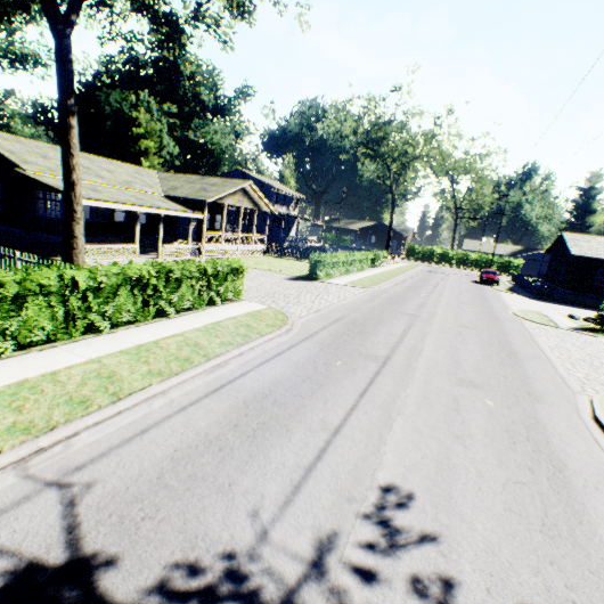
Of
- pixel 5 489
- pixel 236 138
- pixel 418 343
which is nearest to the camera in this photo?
pixel 5 489

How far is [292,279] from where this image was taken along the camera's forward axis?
24589 mm

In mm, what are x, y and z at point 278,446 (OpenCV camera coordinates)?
(-387, 2416, 6094)

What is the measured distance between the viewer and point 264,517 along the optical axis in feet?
15.0

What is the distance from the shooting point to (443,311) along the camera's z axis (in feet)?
67.7

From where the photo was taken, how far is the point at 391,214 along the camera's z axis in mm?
53481

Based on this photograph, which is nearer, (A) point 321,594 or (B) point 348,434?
(A) point 321,594

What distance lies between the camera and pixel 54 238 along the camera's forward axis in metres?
20.3

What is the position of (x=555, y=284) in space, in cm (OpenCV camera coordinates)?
(2710, -188, 3893)

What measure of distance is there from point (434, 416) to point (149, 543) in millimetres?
6019

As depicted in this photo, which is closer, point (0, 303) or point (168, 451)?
point (168, 451)

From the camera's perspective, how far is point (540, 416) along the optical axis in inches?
343

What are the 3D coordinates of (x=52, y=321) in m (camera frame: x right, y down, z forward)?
(-5.87, 0.47, 8.60)

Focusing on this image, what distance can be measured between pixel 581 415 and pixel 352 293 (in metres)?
14.1

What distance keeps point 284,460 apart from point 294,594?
211 cm

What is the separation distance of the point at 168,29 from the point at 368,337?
13.3 metres

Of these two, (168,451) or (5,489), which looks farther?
(168,451)

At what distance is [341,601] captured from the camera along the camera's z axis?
3.68 metres

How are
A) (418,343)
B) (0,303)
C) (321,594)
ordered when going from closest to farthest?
1. (321,594)
2. (0,303)
3. (418,343)

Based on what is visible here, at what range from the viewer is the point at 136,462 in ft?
17.3

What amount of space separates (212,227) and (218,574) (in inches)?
1418

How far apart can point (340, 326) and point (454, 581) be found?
409 inches

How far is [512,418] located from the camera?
837 cm
